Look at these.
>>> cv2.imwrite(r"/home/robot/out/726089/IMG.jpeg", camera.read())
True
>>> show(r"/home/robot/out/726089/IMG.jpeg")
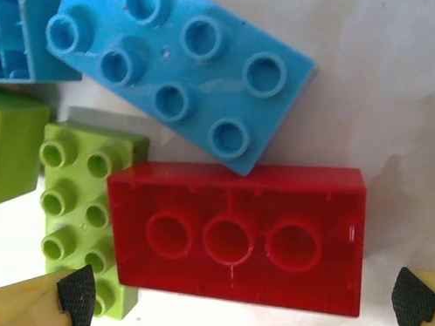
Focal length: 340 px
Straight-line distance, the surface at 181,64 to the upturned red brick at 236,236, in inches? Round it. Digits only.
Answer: 2
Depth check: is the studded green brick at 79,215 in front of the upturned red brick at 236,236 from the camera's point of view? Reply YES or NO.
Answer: NO
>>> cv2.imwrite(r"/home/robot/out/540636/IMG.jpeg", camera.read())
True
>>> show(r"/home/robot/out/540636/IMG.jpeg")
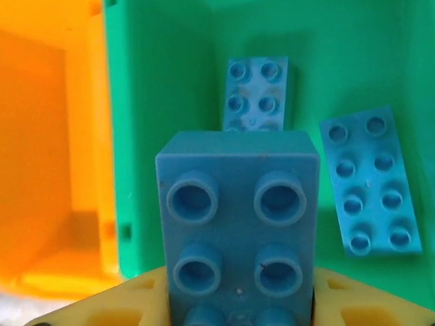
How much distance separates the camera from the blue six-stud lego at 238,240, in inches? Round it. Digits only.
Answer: 3
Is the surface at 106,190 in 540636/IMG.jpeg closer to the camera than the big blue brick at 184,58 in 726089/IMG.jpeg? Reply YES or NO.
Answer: NO
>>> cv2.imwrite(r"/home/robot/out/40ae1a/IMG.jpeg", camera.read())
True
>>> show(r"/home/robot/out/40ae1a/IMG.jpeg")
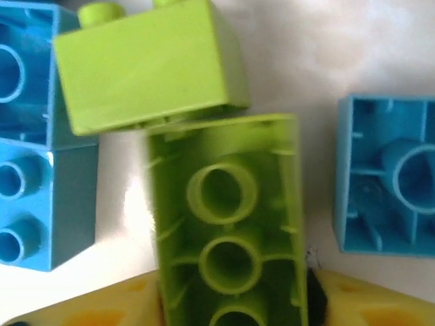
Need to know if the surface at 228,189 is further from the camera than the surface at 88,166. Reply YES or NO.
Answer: NO
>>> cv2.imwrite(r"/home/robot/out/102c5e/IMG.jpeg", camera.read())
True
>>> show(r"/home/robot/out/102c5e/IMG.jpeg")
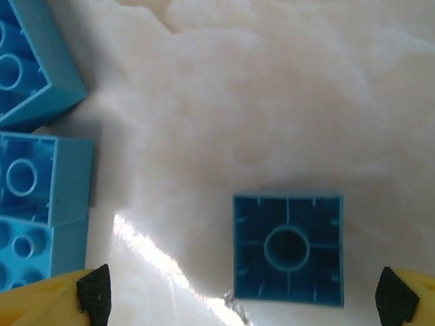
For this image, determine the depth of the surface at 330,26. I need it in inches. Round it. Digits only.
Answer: 5
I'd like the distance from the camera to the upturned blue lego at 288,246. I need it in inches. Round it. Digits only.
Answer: 4
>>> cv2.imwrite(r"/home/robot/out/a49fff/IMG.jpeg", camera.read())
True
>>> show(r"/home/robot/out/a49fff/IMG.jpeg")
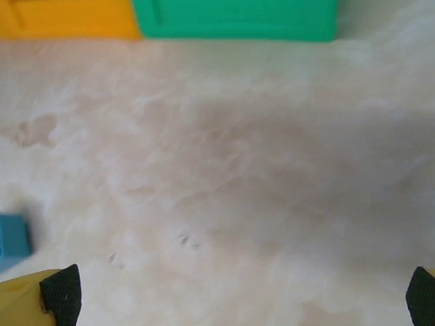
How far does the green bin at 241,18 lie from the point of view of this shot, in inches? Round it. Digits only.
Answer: 7
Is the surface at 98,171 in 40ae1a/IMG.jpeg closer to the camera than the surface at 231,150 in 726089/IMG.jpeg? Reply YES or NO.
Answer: NO
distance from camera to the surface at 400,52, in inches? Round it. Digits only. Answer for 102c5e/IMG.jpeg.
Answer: 4
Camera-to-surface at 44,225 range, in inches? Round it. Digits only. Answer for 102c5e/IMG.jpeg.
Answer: 5
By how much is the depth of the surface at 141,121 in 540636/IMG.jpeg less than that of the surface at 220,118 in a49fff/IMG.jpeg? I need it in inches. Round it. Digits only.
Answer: 3
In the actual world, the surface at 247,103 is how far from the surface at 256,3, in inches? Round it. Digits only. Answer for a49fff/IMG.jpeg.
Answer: 2
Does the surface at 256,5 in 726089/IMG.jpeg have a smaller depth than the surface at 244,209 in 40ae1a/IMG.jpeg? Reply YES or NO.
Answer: NO
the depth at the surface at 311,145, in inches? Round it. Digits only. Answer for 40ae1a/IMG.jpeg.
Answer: 3
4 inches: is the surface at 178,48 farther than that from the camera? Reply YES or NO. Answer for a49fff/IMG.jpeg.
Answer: YES
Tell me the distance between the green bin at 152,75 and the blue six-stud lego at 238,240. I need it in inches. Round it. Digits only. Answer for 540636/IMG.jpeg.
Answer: 4
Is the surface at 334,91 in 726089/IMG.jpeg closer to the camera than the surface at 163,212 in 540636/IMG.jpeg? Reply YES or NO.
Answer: NO
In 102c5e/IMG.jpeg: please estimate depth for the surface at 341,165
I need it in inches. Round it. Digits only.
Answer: 5
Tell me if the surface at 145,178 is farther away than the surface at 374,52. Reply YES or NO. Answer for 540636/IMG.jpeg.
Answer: NO
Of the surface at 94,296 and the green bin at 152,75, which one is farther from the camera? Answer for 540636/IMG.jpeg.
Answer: green bin at 152,75
